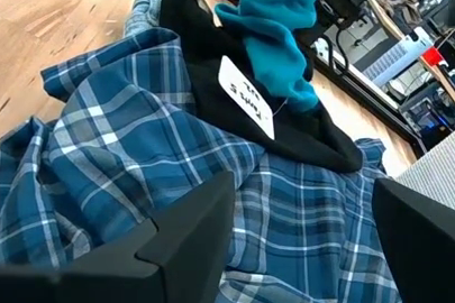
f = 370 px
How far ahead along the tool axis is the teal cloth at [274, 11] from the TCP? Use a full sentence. Measured along the approach axis, the fingertips are short of the teal cloth at [274, 11] by 19.9 cm.
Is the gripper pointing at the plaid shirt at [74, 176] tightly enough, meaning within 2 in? no
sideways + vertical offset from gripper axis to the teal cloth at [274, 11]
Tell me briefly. Go 0.3 cm to the left and 4.4 cm up.
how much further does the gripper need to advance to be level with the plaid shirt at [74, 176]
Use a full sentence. Moving straight along its axis, the tool tip reaches the level of the plaid shirt at [74, 176] after 3.8 cm.
